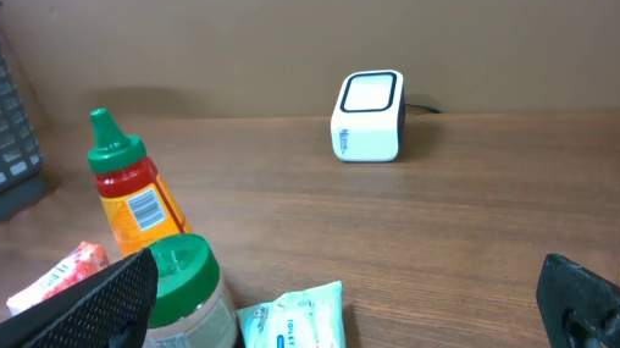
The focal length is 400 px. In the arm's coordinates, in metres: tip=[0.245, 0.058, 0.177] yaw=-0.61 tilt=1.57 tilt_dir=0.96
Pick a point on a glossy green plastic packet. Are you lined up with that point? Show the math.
Glossy green plastic packet: pixel (298, 321)
Spot straight below the gripper: below the picture
Gap right in the picture ≈ -0.059 m
Gap up in the picture ≈ 0.118 m
Picture right, in the arm's axes = (cos(yaw), sin(yaw)) = (cos(-0.61), sin(-0.61)) = (0.820, -0.573)
Picture up, in the arm's axes = (-sin(yaw), cos(yaw)) = (0.573, 0.820)
Move = gap right × picture right + gap up × picture up = -0.059 × (0.820, -0.573) + 0.118 × (0.573, 0.820) = (0.019, 0.131) m
New position = tip + move = (0.245, 0.058) + (0.019, 0.131) = (0.264, 0.189) m
Distance to move = √(0.019² + 0.131²) = 0.132 m
Lined up (within 0.02 m)? 0.132 ≥ 0.02, so no
